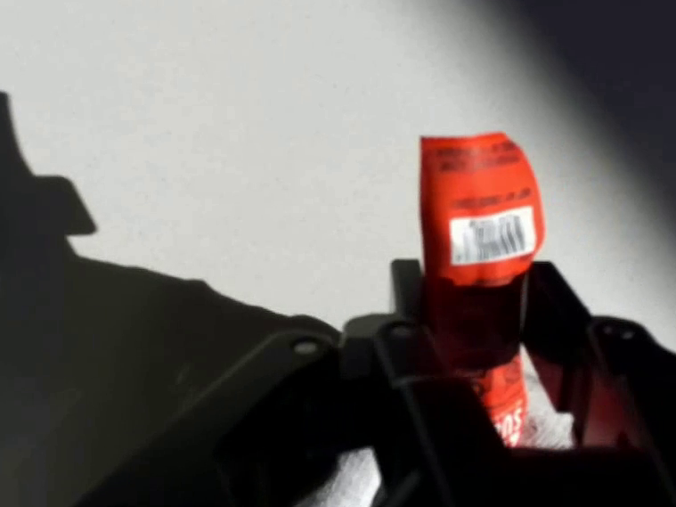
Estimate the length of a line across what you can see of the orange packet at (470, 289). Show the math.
True size ≈ 2.4 cm
Edge pixels: (422, 290), (524, 288)
Size in the image = √((524 - 422)² + (290 - 288)²) = 102 px
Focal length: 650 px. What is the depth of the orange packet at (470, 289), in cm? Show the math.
Distance from the camera = focal length × true size / size in the image = 650 × 2.4 / 102 = 15.3 cm
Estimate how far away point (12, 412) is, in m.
0.245
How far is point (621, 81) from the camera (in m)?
0.270
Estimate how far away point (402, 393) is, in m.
0.101
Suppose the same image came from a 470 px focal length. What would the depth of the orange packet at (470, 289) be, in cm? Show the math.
Distance from the camera = focal length × true size / size in the image = 470 × 2.4 / 102 = 11.1 cm
